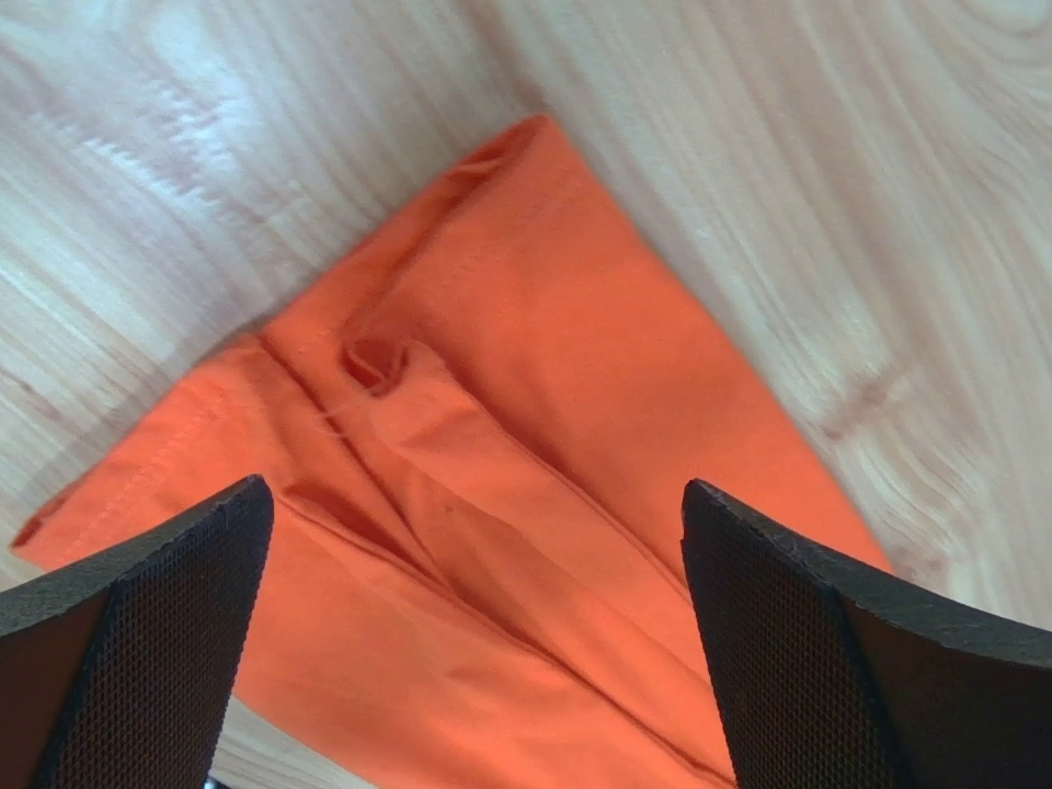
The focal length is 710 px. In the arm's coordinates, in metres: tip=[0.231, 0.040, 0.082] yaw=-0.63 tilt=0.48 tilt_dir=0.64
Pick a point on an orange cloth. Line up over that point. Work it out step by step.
Orange cloth: at (481, 403)
Spot straight below the gripper: (447, 388)
Gap right in the image ≈ 0.013 m
Gap up in the image ≈ -0.014 m
Image right, in the arm's axes = (cos(yaw), sin(yaw)) = (cos(-0.63), sin(-0.63)) = (0.808, -0.589)
Image up, in the arm's axes = (-sin(yaw), cos(yaw)) = (0.589, 0.808)
Move = gap right · image right + gap up · image up = 0.013 · (0.808, -0.589) + (-0.014) · (0.589, 0.808) = (0.002, -0.019) m
Goal = tip + move = (0.231, 0.040) + (0.002, -0.019) = (0.233, 0.021) m
Length of the move = √(0.002² + (-0.019)²) = 0.019 m
Lined up already (within 0.02 m)? 0.019 < 0.02, so yes
